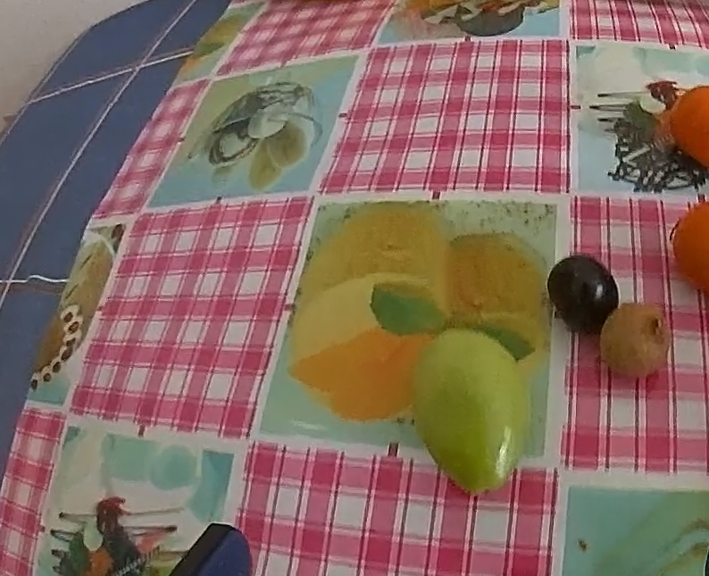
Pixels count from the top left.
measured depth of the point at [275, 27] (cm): 39.6
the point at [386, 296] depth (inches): 9.1
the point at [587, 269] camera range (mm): 183
